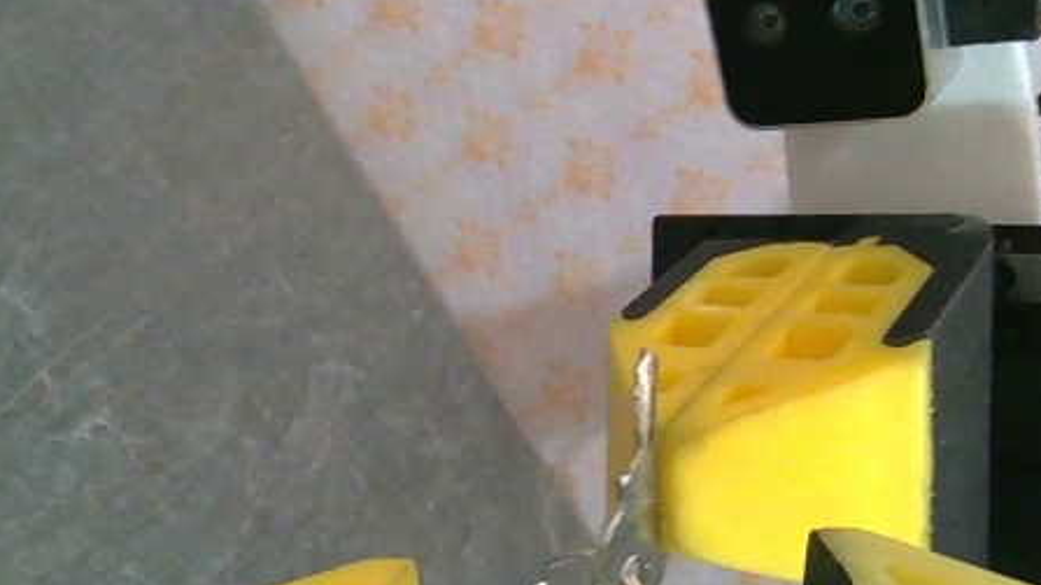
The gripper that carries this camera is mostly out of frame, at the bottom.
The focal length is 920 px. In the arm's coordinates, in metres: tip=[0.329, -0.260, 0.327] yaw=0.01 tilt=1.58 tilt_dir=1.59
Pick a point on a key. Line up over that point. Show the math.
Key: at (641, 497)
Where the gripper would land: below the image
Offset right in the image ≈ 0.005 m
Offset up in the image ≈ 0.016 m
Image right, in the arm's axes = (cos(yaw), sin(yaw)) = (cos(0.01), sin(0.01)) = (1.000, 0.010)
Image up, in the arm's axes = (-sin(yaw), cos(yaw)) = (-0.010, 1.000)
Move = offset right × image right + offset up × image up = 0.005 × (1.000, 0.010) + 0.016 × (-0.010, 1.000) = (0.005, 0.016) m
Goal = tip + move = (0.329, -0.260) + (0.005, 0.016) = (0.334, -0.244) m
Distance to move = √(0.005² + 0.016²) = 0.017 m
Lined up before the move (within 0.02 m)? 0.017 < 0.02, so yes
